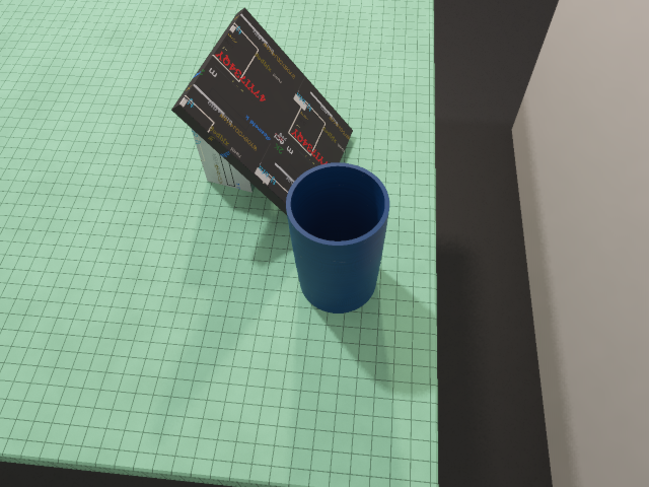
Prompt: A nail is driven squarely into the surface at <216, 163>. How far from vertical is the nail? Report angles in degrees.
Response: 90 deg.

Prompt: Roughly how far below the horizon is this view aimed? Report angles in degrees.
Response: 57 deg.

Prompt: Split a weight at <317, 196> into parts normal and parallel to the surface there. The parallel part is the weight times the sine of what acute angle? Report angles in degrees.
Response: 89 deg.

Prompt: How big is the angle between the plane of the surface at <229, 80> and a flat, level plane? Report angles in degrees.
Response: 50 deg.

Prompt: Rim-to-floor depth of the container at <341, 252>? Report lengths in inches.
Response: 4.6 in.

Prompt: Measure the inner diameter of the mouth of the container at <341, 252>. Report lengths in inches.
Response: 2.9 in.

